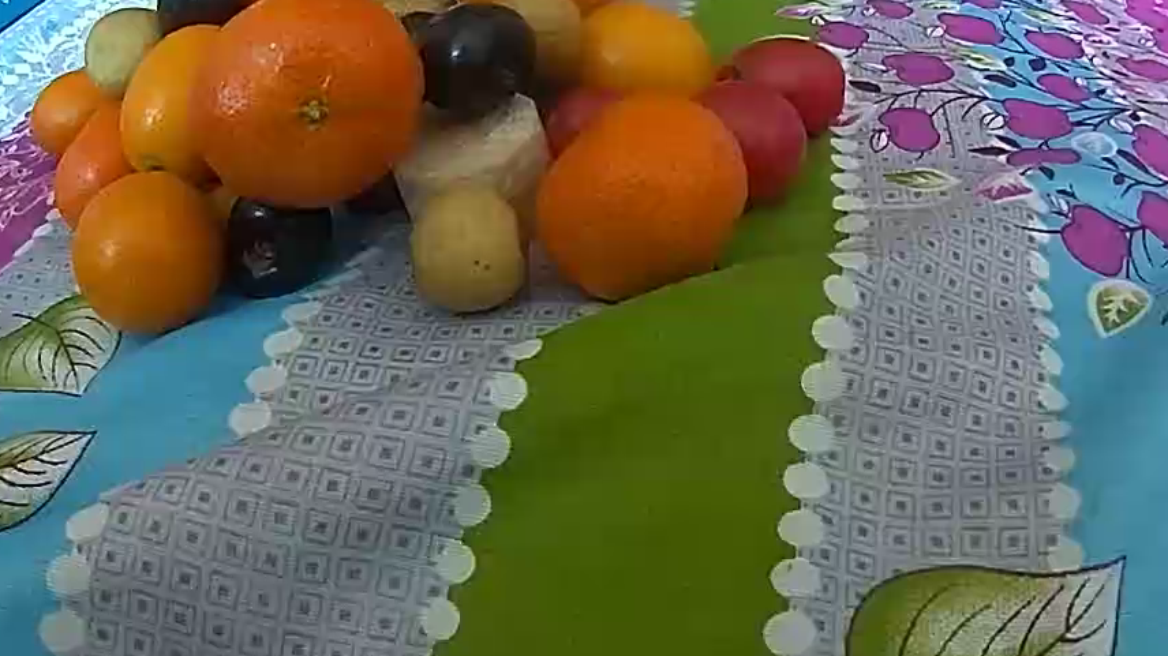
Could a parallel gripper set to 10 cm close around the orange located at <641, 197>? yes
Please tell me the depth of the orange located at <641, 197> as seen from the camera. approx. 14.3 cm
